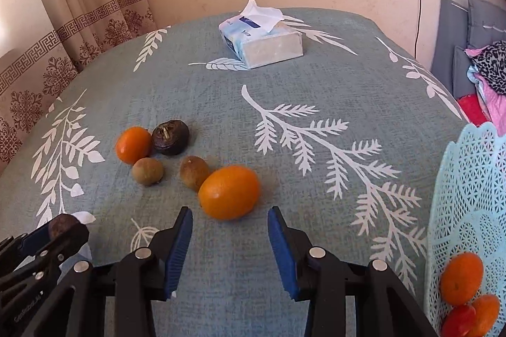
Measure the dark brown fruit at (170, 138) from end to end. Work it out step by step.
Real size ≈ 3.5 cm
Edges: (170, 120), (170, 155)
Size in the image = 155 - 120 = 35 px
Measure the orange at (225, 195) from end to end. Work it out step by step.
Real size ≈ 4.3 cm
Edges: (201, 206), (258, 180)
Size in the image = sqrt((258 - 201)^2 + (206 - 180)^2) = 63 px
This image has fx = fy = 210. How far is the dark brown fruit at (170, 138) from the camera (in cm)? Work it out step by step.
Distance from the camera = focal length * real size / size in the image = 210 * 3.5 / 35 = 21.0 cm
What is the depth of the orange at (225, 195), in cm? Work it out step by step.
Distance from the camera = focal length * real size / size in the image = 210 * 4.3 / 63 = 14.3 cm
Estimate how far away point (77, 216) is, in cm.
18.4
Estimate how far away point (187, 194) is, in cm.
17.8
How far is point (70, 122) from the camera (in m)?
0.308
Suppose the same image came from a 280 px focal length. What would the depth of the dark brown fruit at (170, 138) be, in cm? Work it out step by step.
Distance from the camera = focal length * real size / size in the image = 280 * 3.5 / 35 = 28.0 cm
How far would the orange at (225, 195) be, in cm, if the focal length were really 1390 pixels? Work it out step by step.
Distance from the camera = focal length * real size / size in the image = 1390 * 4.3 / 63 = 94.9 cm
